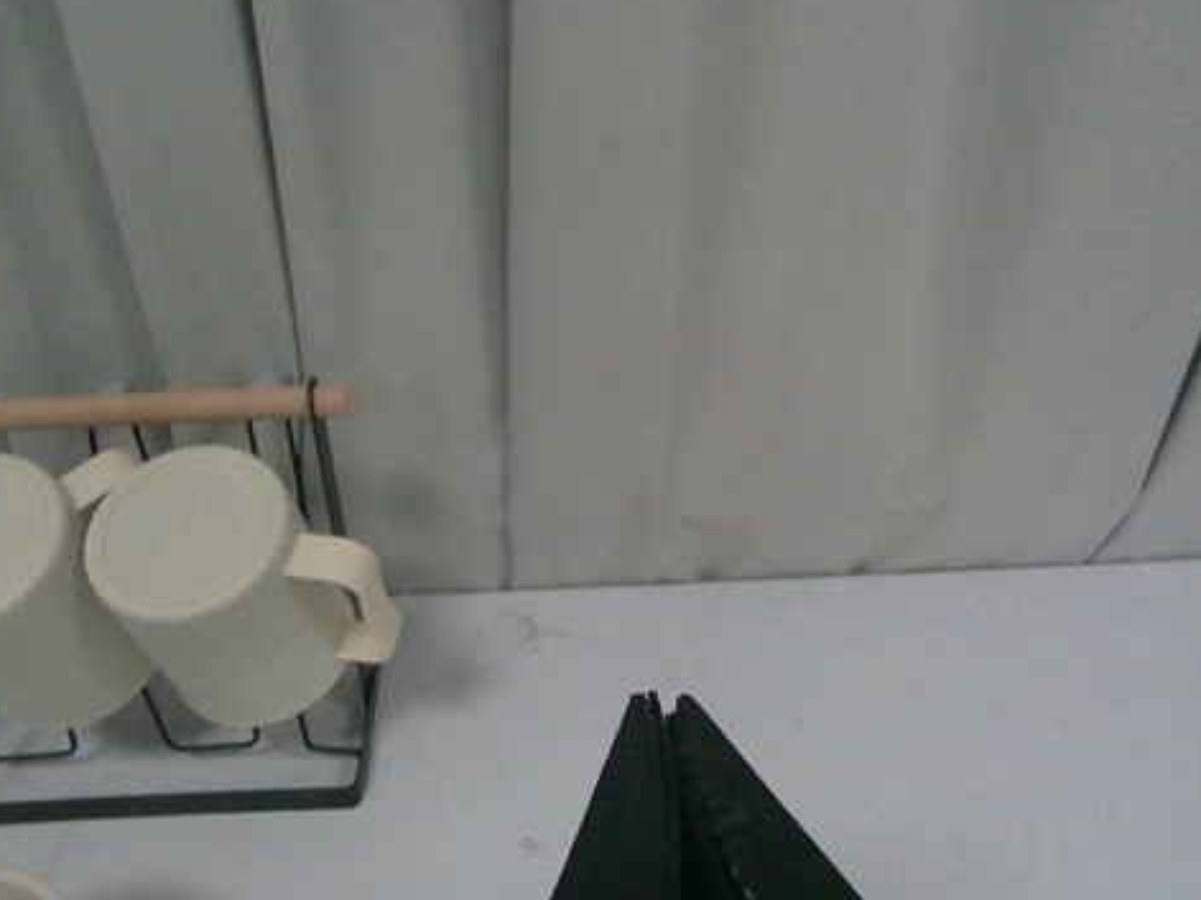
the cup at [207, 564] measured length (cm)	11.8
the cup at [207, 564] breadth (cm)	7.5
